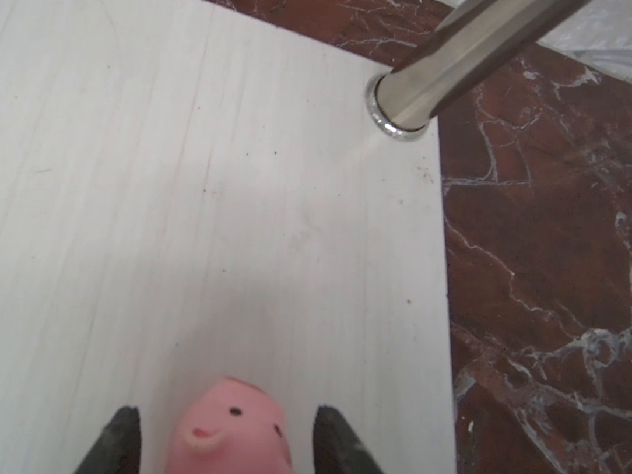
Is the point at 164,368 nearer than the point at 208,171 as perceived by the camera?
Yes

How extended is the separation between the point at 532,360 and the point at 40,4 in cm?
29.8

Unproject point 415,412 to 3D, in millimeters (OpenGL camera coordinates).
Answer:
(30, -53, -146)

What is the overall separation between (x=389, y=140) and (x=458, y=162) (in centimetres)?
12.8

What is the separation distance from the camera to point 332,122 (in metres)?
0.161

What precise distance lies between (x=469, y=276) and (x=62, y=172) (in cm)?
23.0

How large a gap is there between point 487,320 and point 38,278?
23.9cm

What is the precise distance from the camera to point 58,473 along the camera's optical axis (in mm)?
91

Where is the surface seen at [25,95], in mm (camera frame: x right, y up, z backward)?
(-93, 42, -106)

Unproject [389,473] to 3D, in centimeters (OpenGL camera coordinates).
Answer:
(2.0, -6.7, -13.6)

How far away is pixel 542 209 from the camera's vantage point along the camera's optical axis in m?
0.309

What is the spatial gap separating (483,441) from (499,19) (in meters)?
0.194

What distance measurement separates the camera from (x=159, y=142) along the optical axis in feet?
0.409

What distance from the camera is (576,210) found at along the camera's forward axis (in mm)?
325

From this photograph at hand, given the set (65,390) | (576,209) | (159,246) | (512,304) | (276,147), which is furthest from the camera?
(576,209)

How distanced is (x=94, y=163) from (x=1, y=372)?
0.061m

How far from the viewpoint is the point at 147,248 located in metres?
0.115

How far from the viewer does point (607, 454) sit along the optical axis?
0.908ft

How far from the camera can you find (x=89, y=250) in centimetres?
10.6

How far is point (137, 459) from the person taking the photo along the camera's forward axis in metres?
0.086

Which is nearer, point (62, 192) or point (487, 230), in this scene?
point (62, 192)

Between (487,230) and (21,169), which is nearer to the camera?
(21,169)

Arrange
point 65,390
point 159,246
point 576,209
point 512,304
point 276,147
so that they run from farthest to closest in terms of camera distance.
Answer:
point 576,209 > point 512,304 > point 276,147 > point 159,246 > point 65,390
